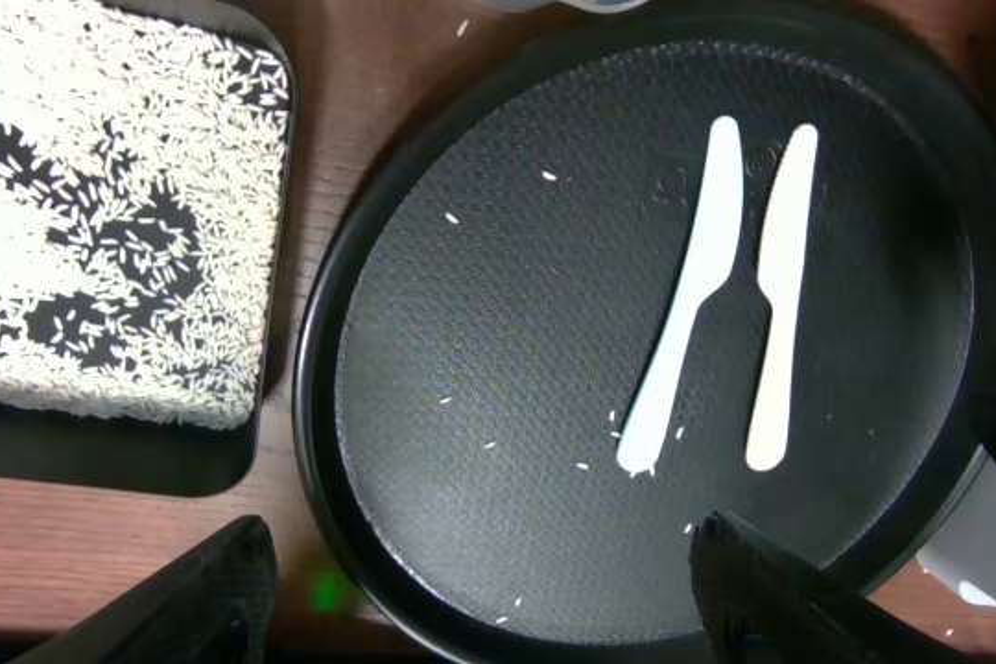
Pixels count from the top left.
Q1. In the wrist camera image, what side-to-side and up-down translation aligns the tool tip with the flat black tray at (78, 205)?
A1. 0.159 meters to the left / 0.014 meters up.

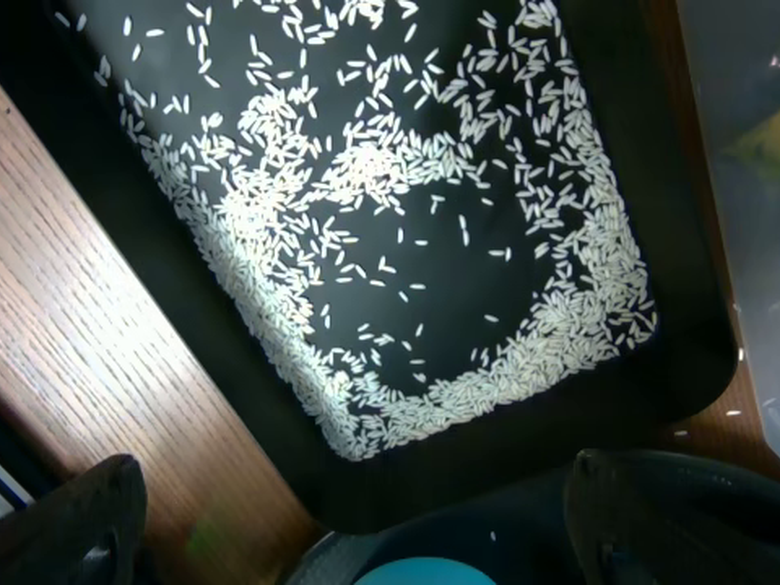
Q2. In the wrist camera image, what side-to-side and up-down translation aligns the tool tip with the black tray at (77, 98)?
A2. 0.105 meters to the left / 0.052 meters up.

